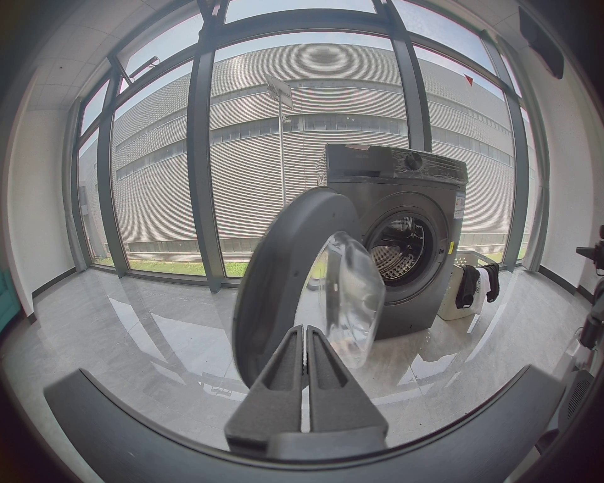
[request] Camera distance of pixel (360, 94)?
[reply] 830 millimetres
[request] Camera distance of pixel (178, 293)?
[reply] 1126 millimetres
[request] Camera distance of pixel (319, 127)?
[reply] 929 millimetres
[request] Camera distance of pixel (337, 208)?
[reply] 291 millimetres
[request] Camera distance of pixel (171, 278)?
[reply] 1272 millimetres
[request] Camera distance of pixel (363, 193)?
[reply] 491 millimetres
